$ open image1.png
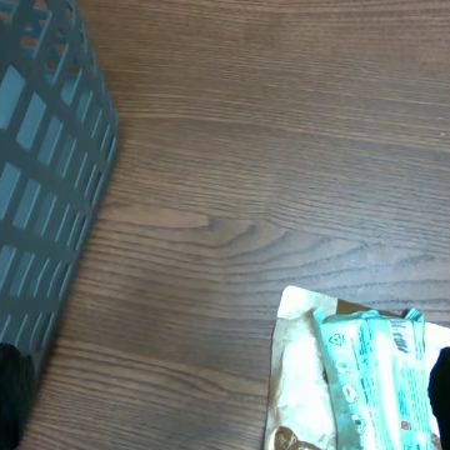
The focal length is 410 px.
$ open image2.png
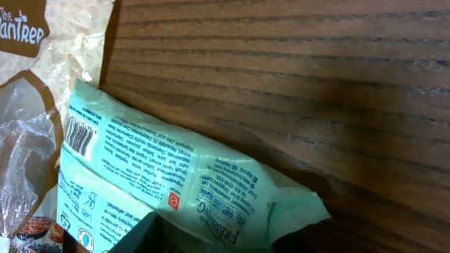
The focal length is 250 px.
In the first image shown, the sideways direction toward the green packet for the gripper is right.
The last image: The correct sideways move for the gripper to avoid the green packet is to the right.
